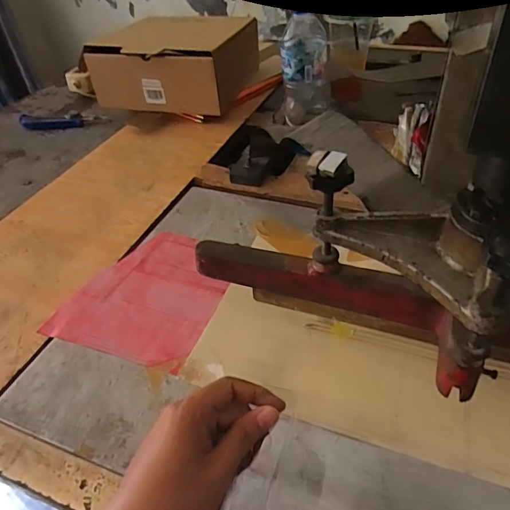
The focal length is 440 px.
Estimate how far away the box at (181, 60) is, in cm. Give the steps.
Edges: (83, 59), (259, 59)
Actual span ≈ 35.5 cm
Span in pixels = 259 - 83 = 176 px
Distance from the camera = focal length * actual span / span in pixels = 440 * 35.5 / 176 = 88.8 cm
